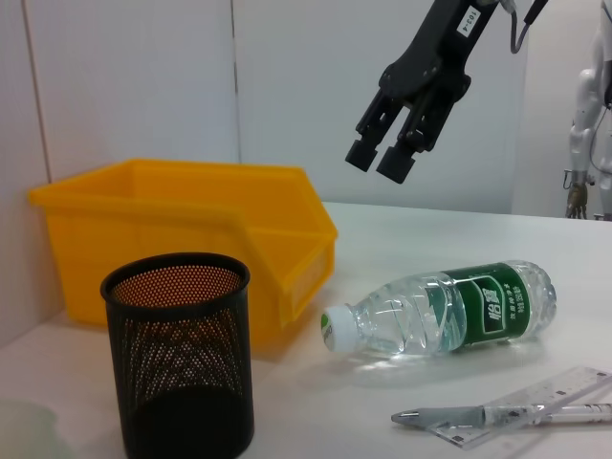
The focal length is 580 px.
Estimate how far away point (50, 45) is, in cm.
49.7
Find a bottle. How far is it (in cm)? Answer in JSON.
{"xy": [449, 310], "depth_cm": 42.5}
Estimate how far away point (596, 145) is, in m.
2.101
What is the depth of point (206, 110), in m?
0.777
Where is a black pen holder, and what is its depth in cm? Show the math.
Pixel: (183, 355)
Edges: (112, 358), (249, 354)
Apparent size = √((249 − 112)² + (358 − 354)²) = 137 px
True size ≈ 7.7 cm
Distance = focal length × true size ÷ apparent size = 580 × 7.7 ÷ 137 = 32.6 cm
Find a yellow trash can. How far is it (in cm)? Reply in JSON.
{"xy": [192, 220], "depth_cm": 42.7}
